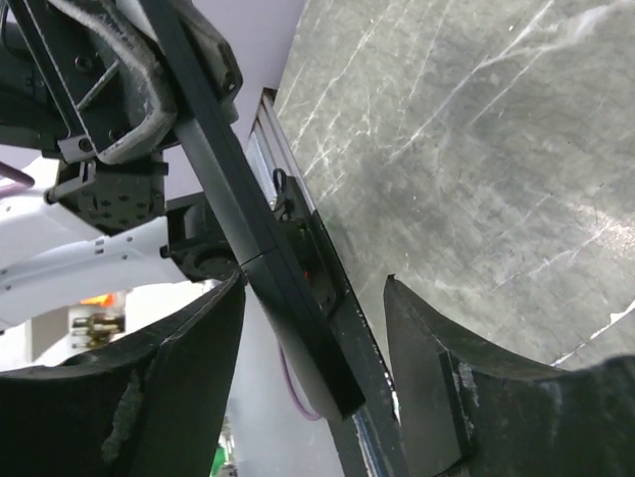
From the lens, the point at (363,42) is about 381 millimeters away.
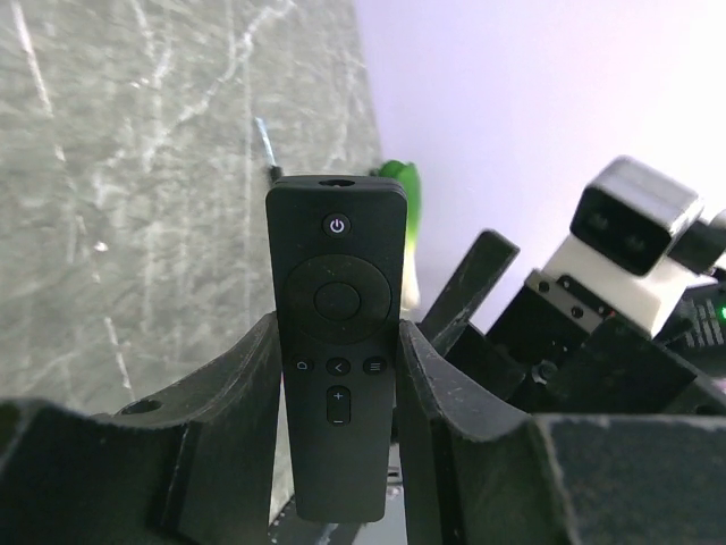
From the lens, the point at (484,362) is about 235 millimeters away.
